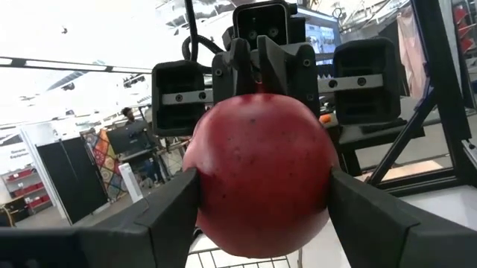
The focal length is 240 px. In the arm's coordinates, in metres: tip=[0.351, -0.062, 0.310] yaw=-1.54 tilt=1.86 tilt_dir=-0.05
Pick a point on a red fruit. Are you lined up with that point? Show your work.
Red fruit: pixel (261, 152)
Where the gripper would land, going straight down: (262, 178)
Offset right in the picture: about 0.002 m
Offset up in the picture: about -0.014 m, ignoring height (the point only appears above the landing spot because of the viewpoint)
Picture right, in the arm's axes = (cos(yaw), sin(yaw)) = (cos(-1.54), sin(-1.54)) = (0.031, -1.000)
Picture up, in the arm's axes = (-sin(yaw), cos(yaw)) = (1.000, 0.031)
Move = offset right * picture right + offset up * picture up = 0.002 * (0.031, -1.000) + (-0.014) * (1.000, 0.031) = (-0.014, -0.002) m
Target = tip + move = (0.351, -0.062) + (-0.014, -0.002) = (0.337, -0.064) m
Distance to move = sqrt((-0.014)^2 + (-0.002)^2) = 0.014 m
Lined up (within 0.02 m)? 0.014 < 0.02, so yes
